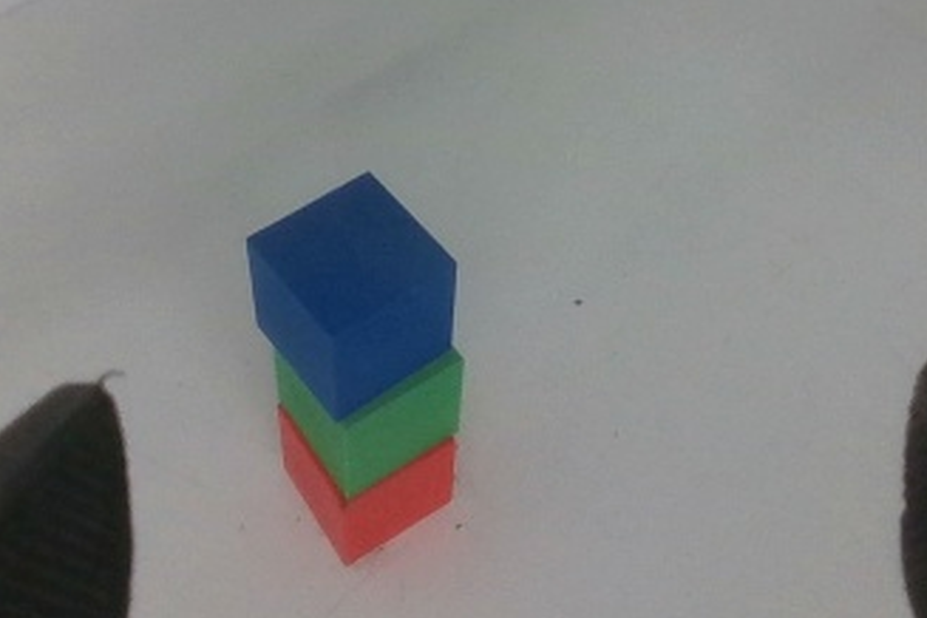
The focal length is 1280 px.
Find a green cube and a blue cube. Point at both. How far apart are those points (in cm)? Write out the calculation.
Green cube: at (406, 420), depth ≈ 45.4 cm
Blue cube: at (350, 267), depth ≈ 41.4 cm
Gap in the image plane ≈ 6.1 cm
Depth gap = 45.4 − 41.4 = 4.0 cm
Total distance = √(gap in the image plane² + depth gap²) = √(6.1² + 4.0²) = 7.3 cm
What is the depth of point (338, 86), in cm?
69.9
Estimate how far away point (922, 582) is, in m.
0.116
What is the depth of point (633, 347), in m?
0.582
